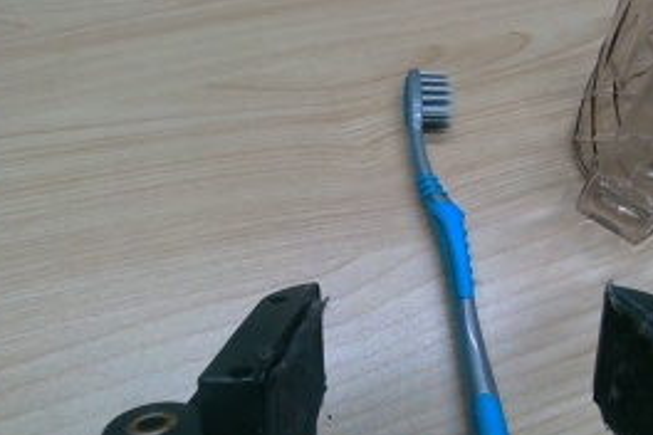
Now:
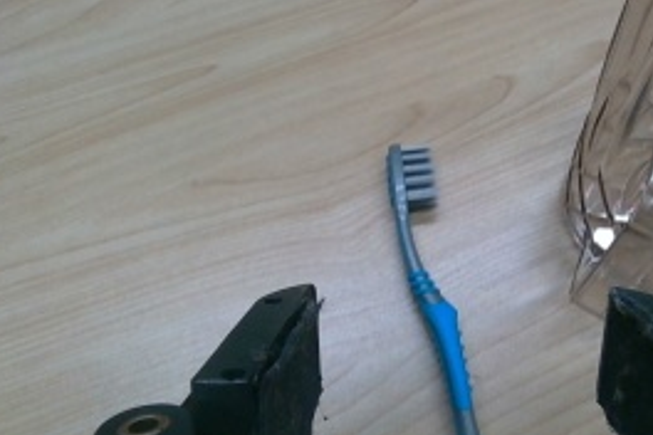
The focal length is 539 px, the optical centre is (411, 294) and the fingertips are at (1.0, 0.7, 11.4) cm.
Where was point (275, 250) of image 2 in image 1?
[287, 151]
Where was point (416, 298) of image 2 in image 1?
[424, 199]
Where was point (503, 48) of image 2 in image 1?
[521, 10]
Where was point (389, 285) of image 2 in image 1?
[399, 191]
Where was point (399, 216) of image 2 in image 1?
[413, 129]
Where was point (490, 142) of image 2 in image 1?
[505, 84]
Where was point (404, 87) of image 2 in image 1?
[425, 31]
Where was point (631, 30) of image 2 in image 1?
out of view
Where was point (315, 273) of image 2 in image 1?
[325, 174]
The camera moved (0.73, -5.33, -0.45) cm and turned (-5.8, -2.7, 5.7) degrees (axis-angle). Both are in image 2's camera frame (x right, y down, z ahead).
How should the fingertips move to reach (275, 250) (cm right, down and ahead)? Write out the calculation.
Match in image 1: (287, 151)
Lens distortion: small
With the camera's turn undone = (287, 151) rotated by (5.8, 2.7, -5.7) degrees = (293, 105)
Shift in y = 105 − 250 = -145 px
Pixels from centre = 105 − 294 = -189 px
Depth = (focal length × move down − pixels from centre × move ahead) ÷ shift = (539 × (-5.33) − (-189) × (-0.45)) ÷ (-145) = (-2872.87 − 85.05) ÷ (-145) = -2957.92 ÷ (-145) = 20.4 cm
Right of the camera = (x − centre x) × depth ÷ focal length = (275 − 411) × 20.4 ÷ 539 = -5.1 cm
Down from the camera = (y − centre y) × depth ÷ focal length = (250 − 294) × 20.4 ÷ 539 = -1.7 cm
From the fingertips = (right, down, depth) − fingertips = (-5.1, -1.7, 20.4) − (1.0, 0.7, 11.4) = (-6.1, -2.4, 9.0) cm
Between the fingers? no
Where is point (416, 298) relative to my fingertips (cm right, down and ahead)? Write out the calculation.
Match in image 1: (424, 199)
Lens distortion: small
With the camera's turn undone = (424, 199) rotated by (5.8, 2.7, -5.7) degrees = (438, 139)
Shift in y = 139 − 298 = -159 px
Pixels from centre = 139 − 294 = -155 px
Depth = (focal length × move down − pixels from centre × move ahead) ÷ shift = (539 × (-5.33) − (-155) × (-0.45)) ÷ (-159) = (-2872.87 − 69.75) ÷ (-159) = -2942.62 ÷ (-159) = 18.5 cm
Right of the camera = (x − centre x) × depth ÷ focal length = (416 − 411) × 18.5 ÷ 539 = 0.2 cm
Down from the camera = (y − centre y) × depth ÷ focal length = (298 − 294) × 18.5 ÷ 539 = 0.1 cm
From the fingertips = (right, down, depth) − fingertips = (0.2, 0.1, 18.5) − (1.0, 0.7, 11.4) = (-0.8, -0.6, 7.1) cm
Between the fingers? no
